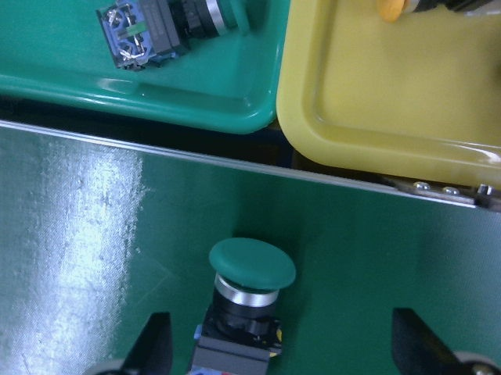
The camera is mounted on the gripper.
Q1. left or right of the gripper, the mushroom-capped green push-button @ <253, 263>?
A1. Left

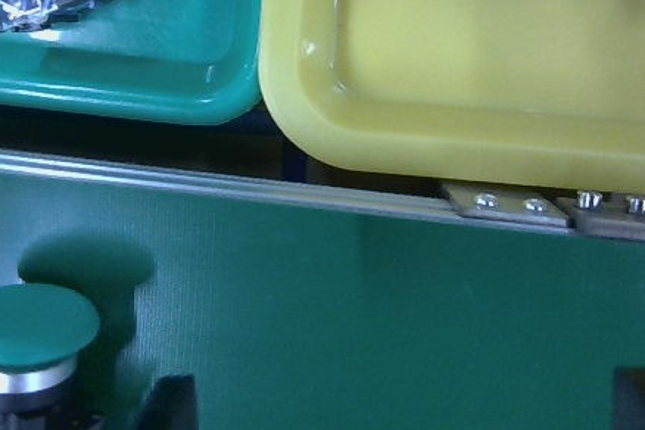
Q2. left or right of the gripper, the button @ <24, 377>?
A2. Left

